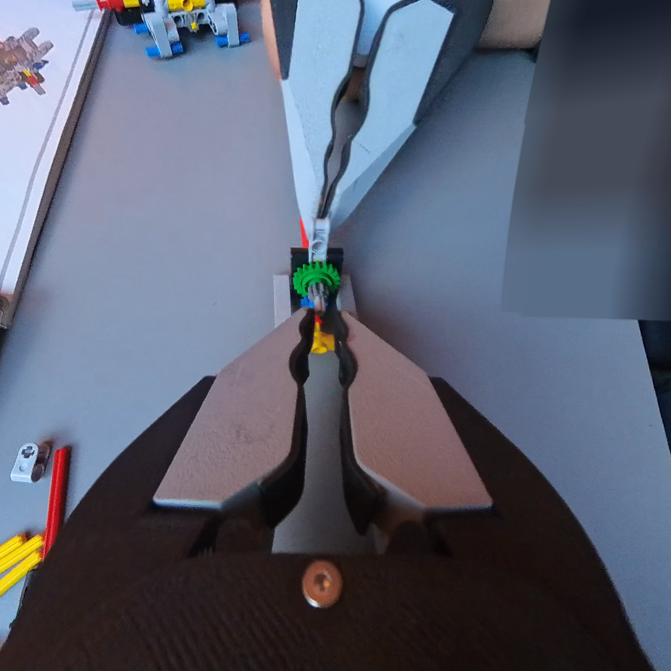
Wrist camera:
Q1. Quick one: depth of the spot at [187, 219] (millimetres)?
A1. 193 millimetres.

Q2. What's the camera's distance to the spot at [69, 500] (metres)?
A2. 0.137 metres.

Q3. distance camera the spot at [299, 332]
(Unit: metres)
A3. 0.114 metres.

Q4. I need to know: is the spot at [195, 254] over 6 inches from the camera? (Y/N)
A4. Y.

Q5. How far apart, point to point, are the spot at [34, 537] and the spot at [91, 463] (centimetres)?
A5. 3.0 centimetres.

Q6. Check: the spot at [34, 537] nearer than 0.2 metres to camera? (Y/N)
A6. Y.

